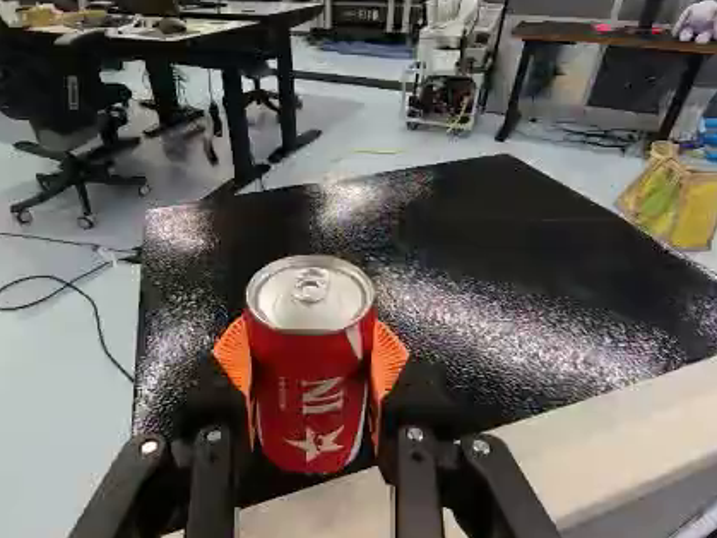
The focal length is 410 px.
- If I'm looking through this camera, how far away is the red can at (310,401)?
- Roughly 16.9 centimetres from the viewpoint.
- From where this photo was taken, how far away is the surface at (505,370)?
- 28.2 centimetres.
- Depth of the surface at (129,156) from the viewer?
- It's 245.8 centimetres away.
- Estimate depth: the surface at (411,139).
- About 286.7 centimetres.
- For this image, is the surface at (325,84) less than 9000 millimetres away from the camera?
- yes
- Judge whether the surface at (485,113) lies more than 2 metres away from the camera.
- yes
